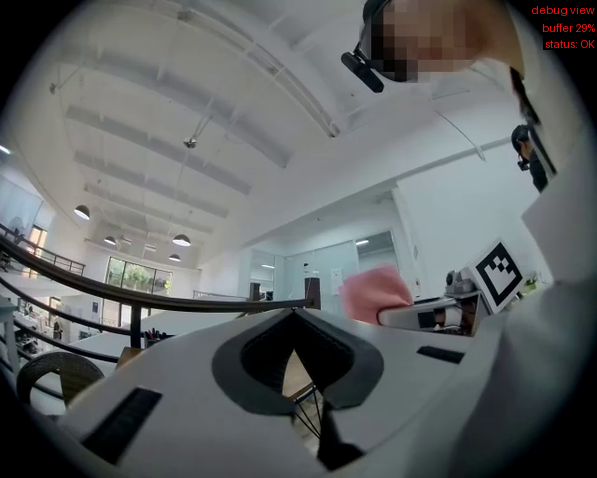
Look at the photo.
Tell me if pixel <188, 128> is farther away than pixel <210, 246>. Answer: no
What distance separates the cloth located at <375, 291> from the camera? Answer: 0.6 ft
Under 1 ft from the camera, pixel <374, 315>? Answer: yes
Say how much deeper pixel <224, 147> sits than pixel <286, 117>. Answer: 1.7 ft
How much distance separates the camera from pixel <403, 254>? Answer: 9.4 ft
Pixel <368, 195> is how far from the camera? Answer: 5.6 ft
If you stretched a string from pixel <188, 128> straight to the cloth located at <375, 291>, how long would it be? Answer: 12.4 ft
